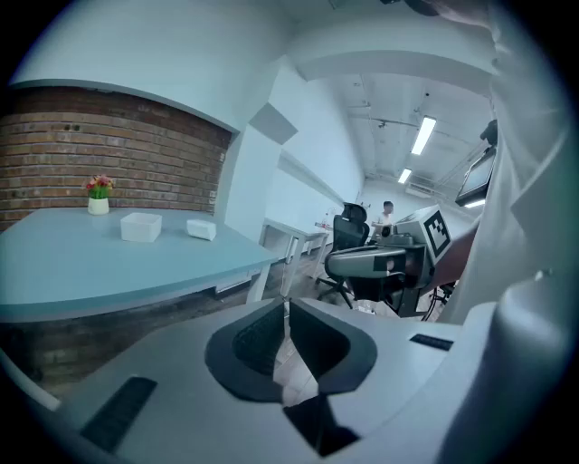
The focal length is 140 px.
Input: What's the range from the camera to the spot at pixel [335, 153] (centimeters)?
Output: Looks like 226.0 centimeters.
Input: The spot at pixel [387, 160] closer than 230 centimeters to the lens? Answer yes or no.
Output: no
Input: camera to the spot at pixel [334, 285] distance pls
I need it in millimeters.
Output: 1705 millimeters from the camera.
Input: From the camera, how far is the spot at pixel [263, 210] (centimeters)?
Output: Maybe 124.7 centimeters.
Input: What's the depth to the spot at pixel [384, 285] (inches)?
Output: About 7.1 inches.
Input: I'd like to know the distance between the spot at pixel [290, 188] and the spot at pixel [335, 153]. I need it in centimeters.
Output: It comes to 130.1 centimeters.
